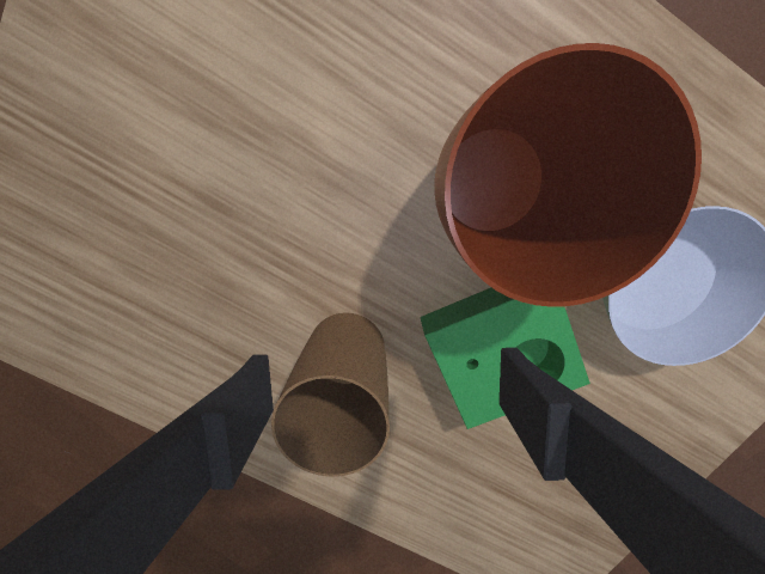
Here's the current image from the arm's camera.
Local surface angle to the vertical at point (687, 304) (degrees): 90
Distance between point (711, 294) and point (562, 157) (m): 0.144
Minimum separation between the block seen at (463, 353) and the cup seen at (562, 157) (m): 0.025
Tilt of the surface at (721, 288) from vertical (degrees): 24
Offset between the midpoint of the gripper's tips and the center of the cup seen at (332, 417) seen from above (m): 0.051
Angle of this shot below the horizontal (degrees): 74
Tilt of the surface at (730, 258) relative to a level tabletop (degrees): 67
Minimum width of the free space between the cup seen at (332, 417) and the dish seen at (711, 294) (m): 0.135
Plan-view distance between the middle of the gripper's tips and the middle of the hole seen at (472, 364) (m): 0.067
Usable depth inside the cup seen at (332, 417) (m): 0.083
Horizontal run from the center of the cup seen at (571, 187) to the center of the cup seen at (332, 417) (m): 0.145
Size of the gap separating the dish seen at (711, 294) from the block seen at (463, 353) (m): 0.022
